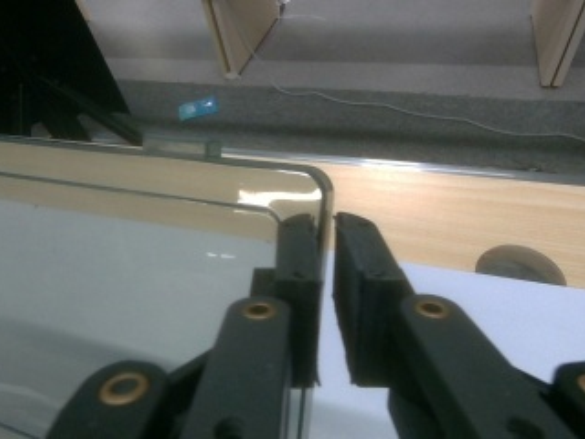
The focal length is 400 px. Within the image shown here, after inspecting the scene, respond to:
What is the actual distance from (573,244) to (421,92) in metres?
1.327

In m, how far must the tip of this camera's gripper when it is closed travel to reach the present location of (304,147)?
1.256

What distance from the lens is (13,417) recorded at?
0.183 meters

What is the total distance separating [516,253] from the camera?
0.826 ft

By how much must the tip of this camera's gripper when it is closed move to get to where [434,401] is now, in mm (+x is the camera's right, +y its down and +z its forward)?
(11, 17, -60)

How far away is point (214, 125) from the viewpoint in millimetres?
1480

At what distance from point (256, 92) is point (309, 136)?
1.206 feet

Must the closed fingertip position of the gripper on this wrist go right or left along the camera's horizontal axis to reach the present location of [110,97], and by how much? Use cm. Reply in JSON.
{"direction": "left", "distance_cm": 61.2}

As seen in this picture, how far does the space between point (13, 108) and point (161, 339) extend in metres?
1.326

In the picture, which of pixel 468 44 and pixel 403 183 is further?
pixel 468 44

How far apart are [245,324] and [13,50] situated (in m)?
1.364

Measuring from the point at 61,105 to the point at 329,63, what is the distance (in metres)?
1.025

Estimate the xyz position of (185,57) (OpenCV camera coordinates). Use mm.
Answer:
(-500, -757, 1849)

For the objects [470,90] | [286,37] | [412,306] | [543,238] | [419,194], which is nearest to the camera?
[412,306]

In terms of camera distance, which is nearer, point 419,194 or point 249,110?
point 419,194

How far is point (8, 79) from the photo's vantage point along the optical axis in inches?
44.39

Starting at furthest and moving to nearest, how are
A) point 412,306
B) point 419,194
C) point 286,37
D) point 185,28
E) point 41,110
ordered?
point 185,28 → point 286,37 → point 41,110 → point 419,194 → point 412,306

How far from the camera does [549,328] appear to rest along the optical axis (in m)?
0.200

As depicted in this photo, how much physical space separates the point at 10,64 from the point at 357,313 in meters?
1.386

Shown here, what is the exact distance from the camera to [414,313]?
66mm

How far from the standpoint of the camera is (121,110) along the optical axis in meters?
1.358

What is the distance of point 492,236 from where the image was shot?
10.32 inches

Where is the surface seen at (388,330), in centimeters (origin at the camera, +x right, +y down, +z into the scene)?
(1.7, 2.0, 7.2)

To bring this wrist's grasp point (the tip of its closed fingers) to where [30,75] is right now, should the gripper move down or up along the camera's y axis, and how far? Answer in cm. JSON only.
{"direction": "up", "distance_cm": 42.2}

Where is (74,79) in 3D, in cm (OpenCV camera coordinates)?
(-68.2, -43.7, 122.6)

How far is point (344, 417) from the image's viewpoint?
0.186 meters
